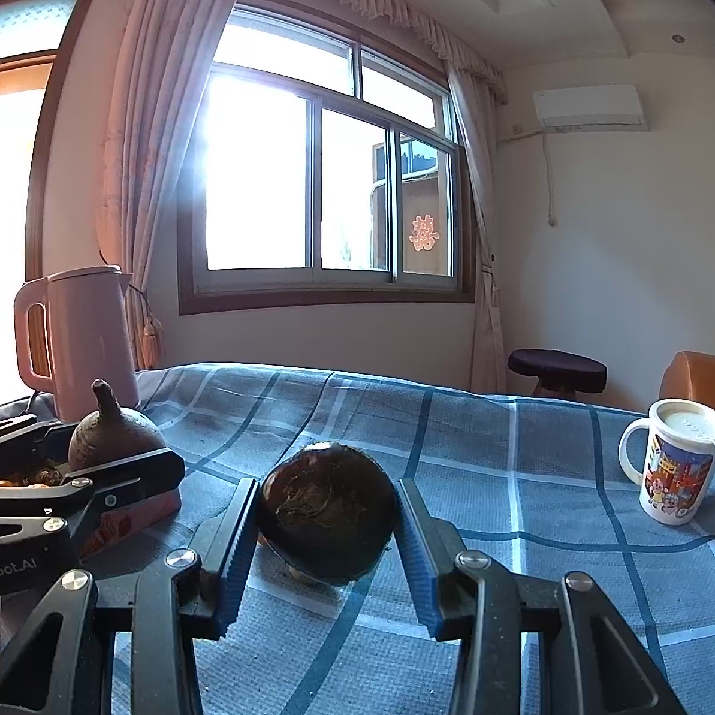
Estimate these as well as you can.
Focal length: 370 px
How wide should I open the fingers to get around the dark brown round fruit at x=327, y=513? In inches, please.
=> about 1.6in
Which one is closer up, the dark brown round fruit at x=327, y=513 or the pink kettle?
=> the dark brown round fruit
